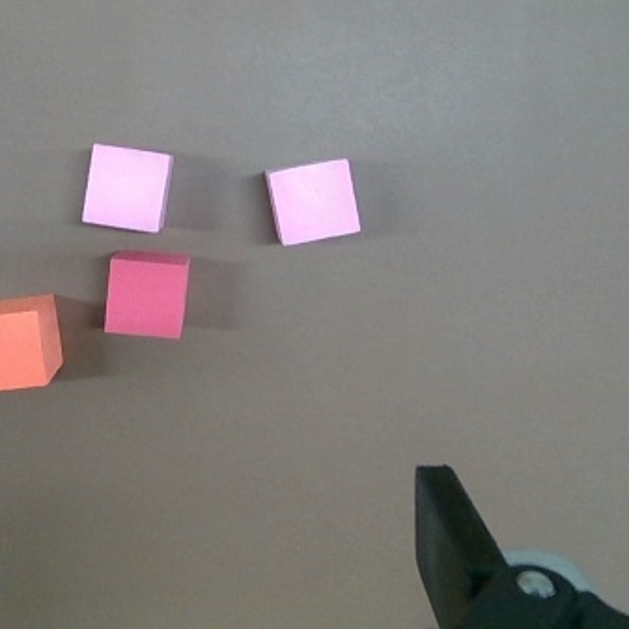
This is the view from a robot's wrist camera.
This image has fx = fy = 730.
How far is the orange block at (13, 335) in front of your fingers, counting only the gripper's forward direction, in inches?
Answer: 15.7
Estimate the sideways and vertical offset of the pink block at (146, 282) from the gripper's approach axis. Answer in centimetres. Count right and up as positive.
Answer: -6.9, -4.0
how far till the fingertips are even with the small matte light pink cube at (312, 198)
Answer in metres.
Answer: 0.407
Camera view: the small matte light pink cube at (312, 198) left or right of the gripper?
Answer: right
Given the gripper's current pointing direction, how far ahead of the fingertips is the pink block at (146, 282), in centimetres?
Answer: 40.4
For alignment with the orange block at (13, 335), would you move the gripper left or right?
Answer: left
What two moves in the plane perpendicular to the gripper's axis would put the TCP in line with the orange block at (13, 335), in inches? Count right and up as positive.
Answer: -6.8, -3.2
